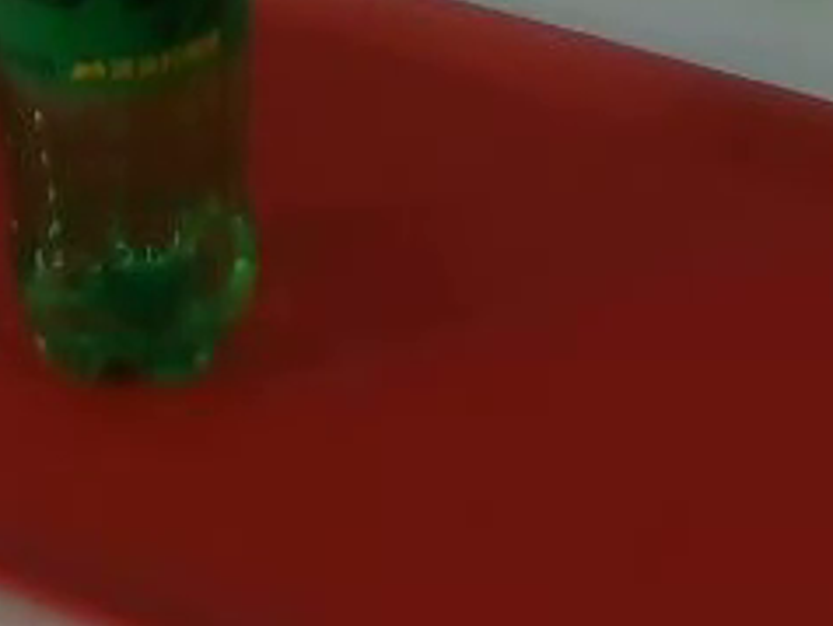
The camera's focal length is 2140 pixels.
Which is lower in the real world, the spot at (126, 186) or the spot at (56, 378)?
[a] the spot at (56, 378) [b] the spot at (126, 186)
a
